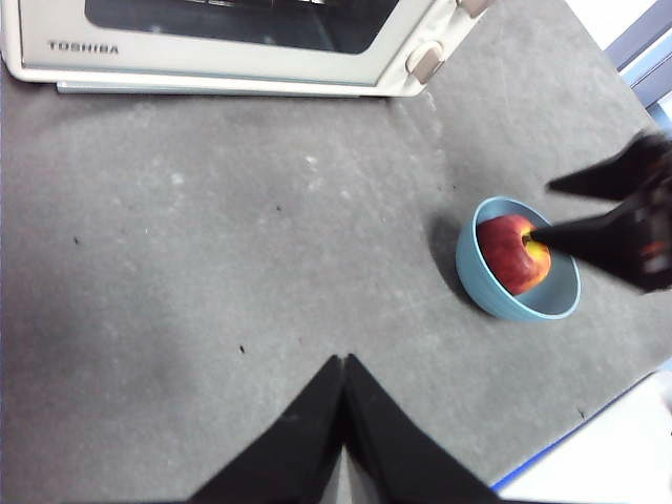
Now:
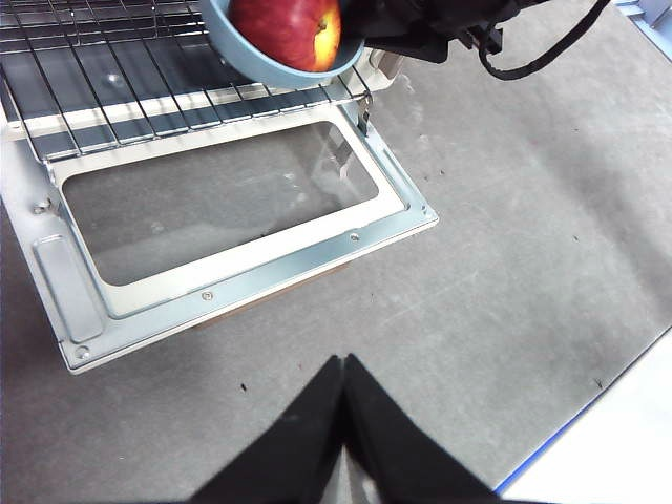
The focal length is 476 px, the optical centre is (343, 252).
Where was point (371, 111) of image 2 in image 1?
[395, 117]
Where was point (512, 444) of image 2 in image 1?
[497, 456]
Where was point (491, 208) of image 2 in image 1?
hidden
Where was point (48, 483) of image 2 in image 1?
[26, 408]
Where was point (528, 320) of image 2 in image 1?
[521, 340]
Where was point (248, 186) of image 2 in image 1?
[270, 159]
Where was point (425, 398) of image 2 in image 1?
[418, 395]
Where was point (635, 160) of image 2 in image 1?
hidden
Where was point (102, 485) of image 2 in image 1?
[82, 420]
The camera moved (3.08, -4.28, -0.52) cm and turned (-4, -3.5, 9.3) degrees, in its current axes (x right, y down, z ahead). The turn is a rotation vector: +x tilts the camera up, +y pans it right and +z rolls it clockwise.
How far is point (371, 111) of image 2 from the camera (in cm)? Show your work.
Same point in image 1: (395, 117)
Lens distortion: small
With the camera's turn undone = (395, 117) rotated by (4, 3.5, -9.3) degrees = (400, 70)
Parallax in y = 70 − 111 = -41 px
Pixels from centre = 70 − 252 = -182 px
Depth = (focal length × move down − pixels from centre × move ahead) / parallax = (476 × (-4.28) − (-182) × (-0.52)) / (-41) = (-2037.28 − 94.64) / (-41) = -2131.92 / (-41) = 52.0 cm
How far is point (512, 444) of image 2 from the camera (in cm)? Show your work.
Same point in image 1: (497, 456)
Lens distortion: small
With the camera's turn undone = (497, 456) rotated by (4, 3.5, -9.3) degrees = (554, 393)
Parallax in y = 393 − 444 = -51 px
Pixels from centre = 393 − 252 = 141 px
Depth = (focal length × move down − pixels from centre × move ahead) / parallax = (476 × (-4.28) − 141 × (-0.52)) / (-51) = (-2037.28 − (-73.32)) / (-51) = -1963.96 / (-51) = 38.5 cm
